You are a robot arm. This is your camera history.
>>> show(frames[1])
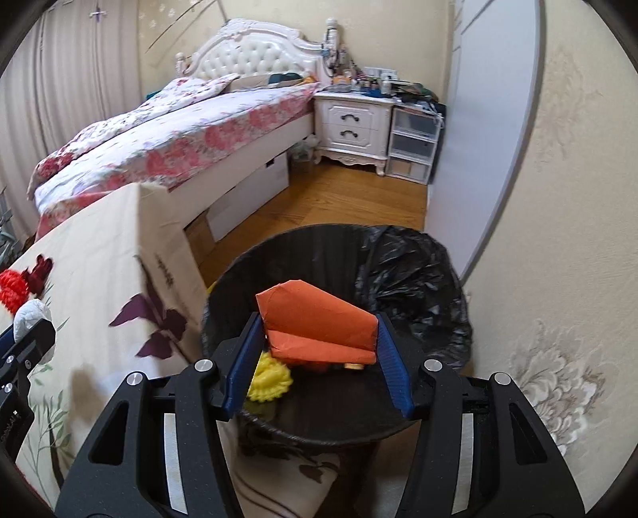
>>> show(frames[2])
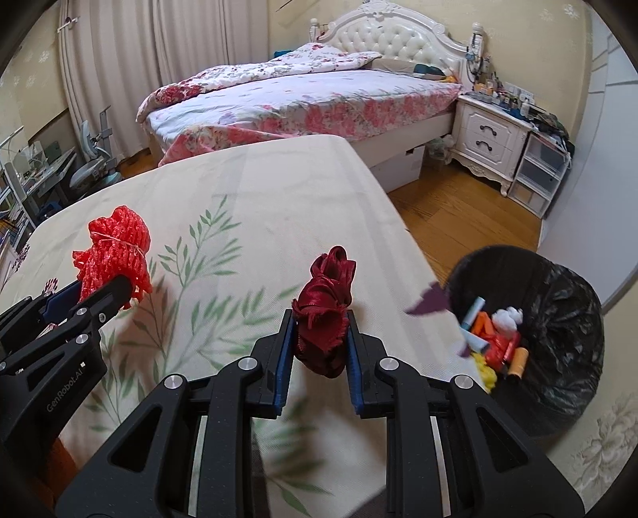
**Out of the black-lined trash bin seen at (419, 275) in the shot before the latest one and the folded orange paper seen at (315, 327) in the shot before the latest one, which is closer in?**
the folded orange paper

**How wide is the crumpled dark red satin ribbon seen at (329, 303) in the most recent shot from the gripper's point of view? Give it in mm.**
24 millimeters

